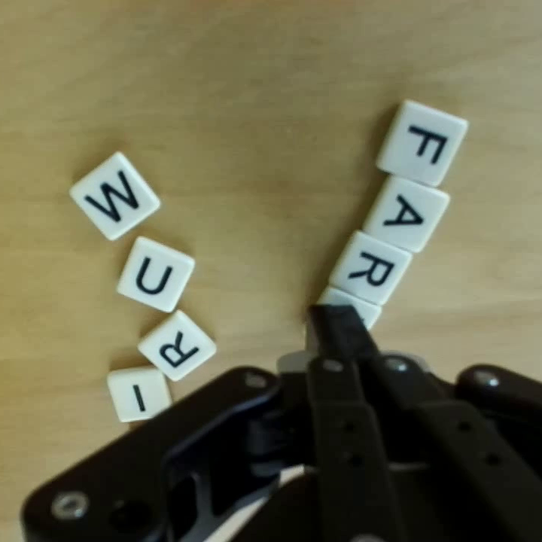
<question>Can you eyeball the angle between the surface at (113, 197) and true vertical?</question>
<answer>about 90 deg</answer>
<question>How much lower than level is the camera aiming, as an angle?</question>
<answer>about 65 deg</answer>
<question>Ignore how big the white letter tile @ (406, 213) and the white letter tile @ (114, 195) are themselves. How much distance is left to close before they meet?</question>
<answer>about 2.3 inches</answer>
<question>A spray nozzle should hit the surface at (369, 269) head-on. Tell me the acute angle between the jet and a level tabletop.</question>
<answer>about 89 deg</answer>
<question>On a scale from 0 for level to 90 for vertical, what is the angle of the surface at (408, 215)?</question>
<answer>about 1 deg</answer>
